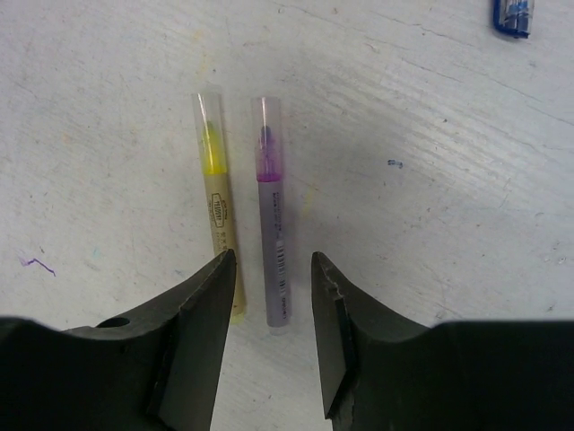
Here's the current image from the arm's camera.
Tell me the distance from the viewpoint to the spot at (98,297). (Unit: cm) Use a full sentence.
The spot at (98,297) has a depth from the camera of 21.8 centimeters.
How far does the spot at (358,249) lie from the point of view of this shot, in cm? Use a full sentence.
The distance from the camera to the spot at (358,249) is 17.3 centimeters.
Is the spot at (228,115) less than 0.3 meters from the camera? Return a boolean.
True
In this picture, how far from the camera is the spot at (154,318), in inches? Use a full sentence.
Relative to the camera, the spot at (154,318) sits at a depth of 3.1 inches.
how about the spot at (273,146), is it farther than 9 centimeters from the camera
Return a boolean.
True
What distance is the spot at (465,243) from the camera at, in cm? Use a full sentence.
The distance between the lens and the spot at (465,243) is 16.1 centimeters.
